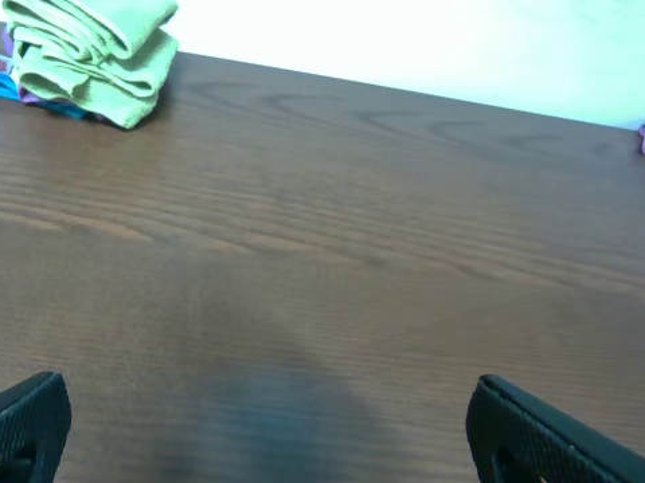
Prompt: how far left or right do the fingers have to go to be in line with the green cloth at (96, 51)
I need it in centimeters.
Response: Close to 14.3cm to the left.

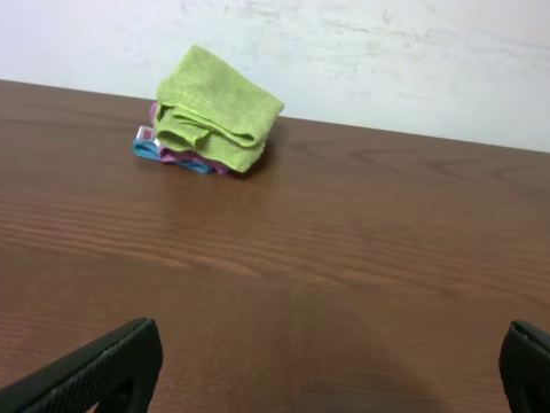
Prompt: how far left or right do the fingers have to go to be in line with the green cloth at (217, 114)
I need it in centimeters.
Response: Close to 12.1cm to the left.

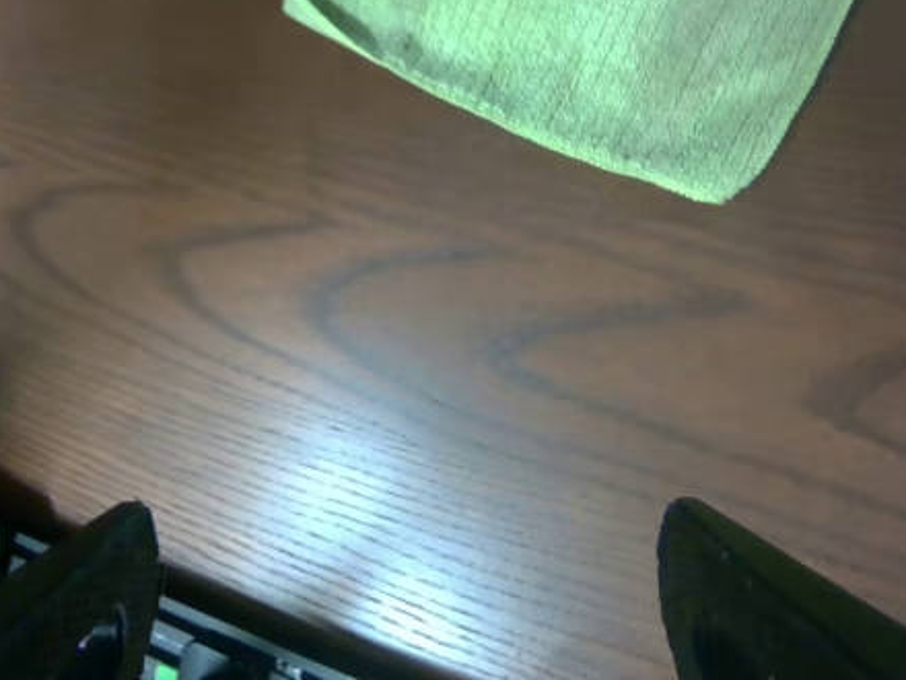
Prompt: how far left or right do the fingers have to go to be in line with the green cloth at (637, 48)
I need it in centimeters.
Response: Close to 10.5cm to the right.

